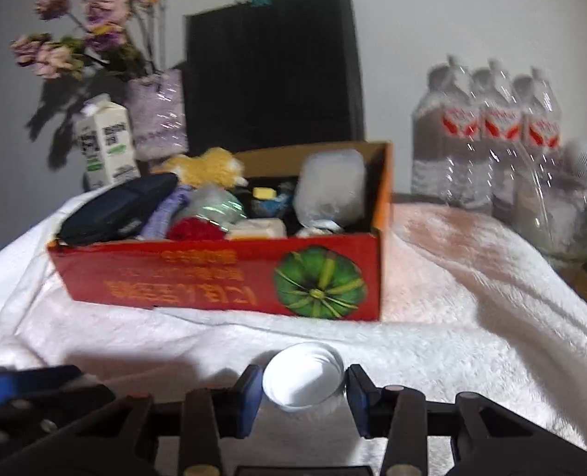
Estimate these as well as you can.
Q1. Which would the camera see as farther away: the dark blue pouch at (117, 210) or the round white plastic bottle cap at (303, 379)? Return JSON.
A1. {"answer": "dark blue pouch"}

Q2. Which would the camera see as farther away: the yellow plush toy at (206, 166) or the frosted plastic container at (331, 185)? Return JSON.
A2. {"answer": "yellow plush toy"}

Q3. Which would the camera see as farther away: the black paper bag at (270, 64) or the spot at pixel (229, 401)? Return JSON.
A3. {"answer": "black paper bag at (270, 64)"}

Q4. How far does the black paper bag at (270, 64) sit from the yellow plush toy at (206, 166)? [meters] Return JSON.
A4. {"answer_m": 0.174}

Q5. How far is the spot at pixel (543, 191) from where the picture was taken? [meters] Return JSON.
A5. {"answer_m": 0.221}

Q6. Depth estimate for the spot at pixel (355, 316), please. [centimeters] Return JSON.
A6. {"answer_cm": 21.2}

